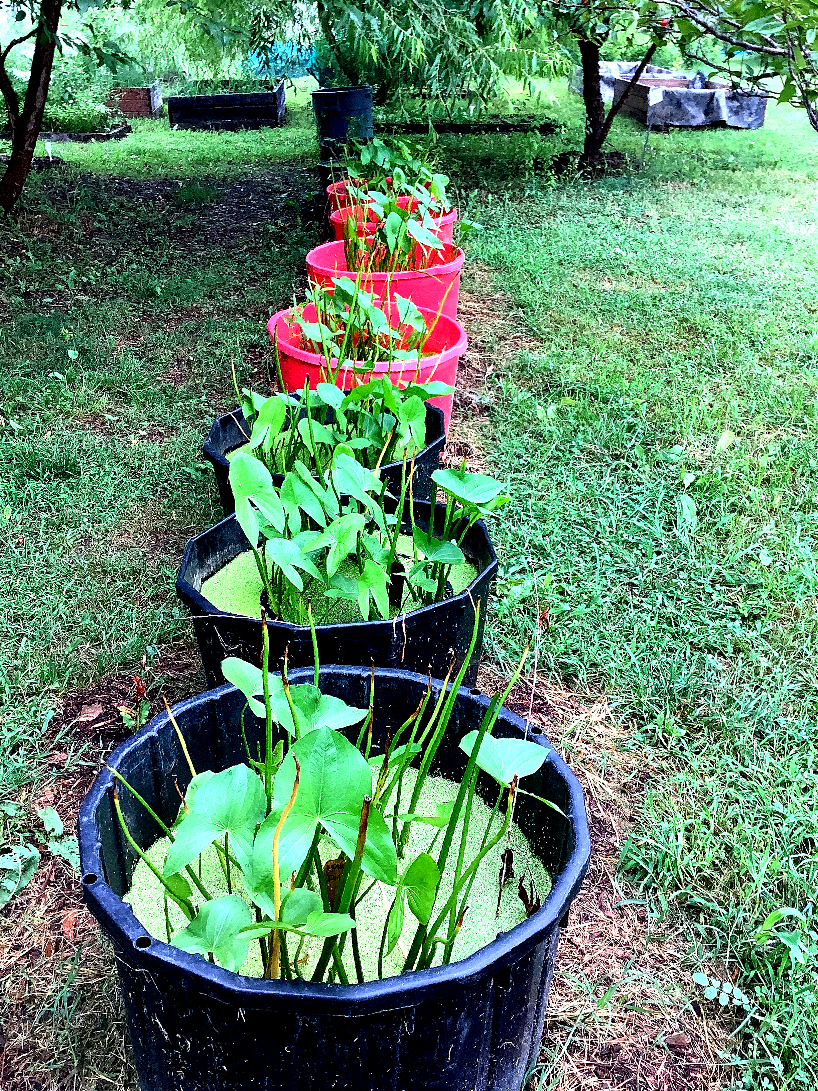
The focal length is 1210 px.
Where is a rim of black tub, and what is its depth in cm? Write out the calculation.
Position in the image: (309, 990)
Edges: (86, 893), (575, 893)
Size in pixels = 575 - 86 = 489 px
Actual size ~ 59.3 cm
Distance from the camera = focal length * actual size / size in pixels = 1210 * 59.3 / 489 = 146.7 cm
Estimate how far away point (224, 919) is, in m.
1.469
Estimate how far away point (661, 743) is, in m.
2.318
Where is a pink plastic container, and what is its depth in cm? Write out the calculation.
Position in the image: (398, 373)
Edges: (278, 351), (457, 362)
Size in pixels = sqrt((457 - 278)**2 + (362 - 351)**2) = 179 px
Actual size ~ 40.5 cm
Distance from the camera = focal length * actual size / size in pixels = 1210 * 40.5 / 179 = 273.8 cm
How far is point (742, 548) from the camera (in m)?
2.826
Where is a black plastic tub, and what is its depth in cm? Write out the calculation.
Position in the image: (337, 640)
Edges: (182, 601), (483, 621)
Size in pixels = sqrt((483 - 182)**2 + (621 - 601)**2) = 302 px
Actual size ~ 49.5 cm
Distance from the camera = focal length * actual size / size in pixels = 1210 * 49.5 / 302 = 198.3 cm
